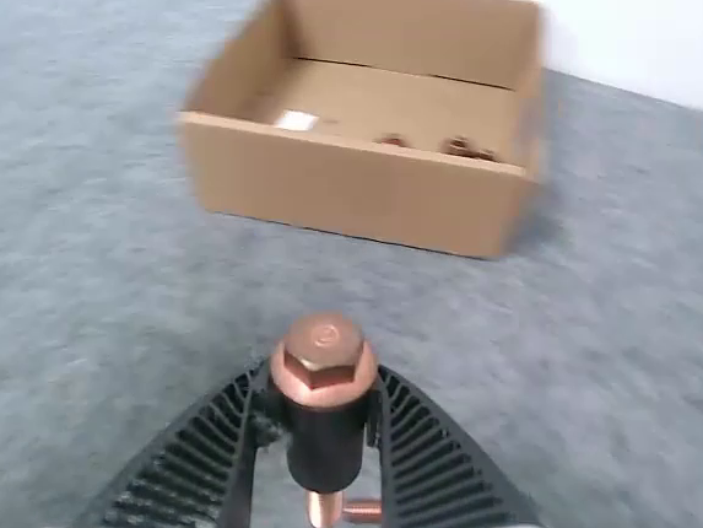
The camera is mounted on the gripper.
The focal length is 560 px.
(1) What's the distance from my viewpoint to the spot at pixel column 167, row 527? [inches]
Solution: roughly 3.1 in
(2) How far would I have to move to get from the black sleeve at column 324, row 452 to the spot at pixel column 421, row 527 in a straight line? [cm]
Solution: roughly 4.5 cm
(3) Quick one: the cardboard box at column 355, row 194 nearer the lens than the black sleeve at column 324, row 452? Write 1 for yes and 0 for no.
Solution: 0
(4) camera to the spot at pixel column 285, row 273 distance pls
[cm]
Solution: roughly 30.9 cm
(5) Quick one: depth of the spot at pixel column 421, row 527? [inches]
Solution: roughly 3.2 in
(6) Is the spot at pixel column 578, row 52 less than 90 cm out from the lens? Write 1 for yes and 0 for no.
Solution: 1
